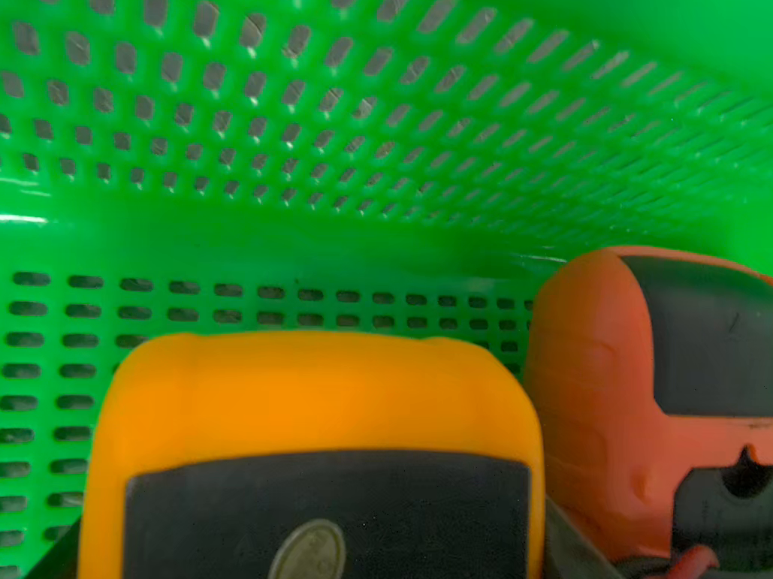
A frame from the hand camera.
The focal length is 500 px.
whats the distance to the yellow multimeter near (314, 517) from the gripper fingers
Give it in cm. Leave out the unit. 3.3
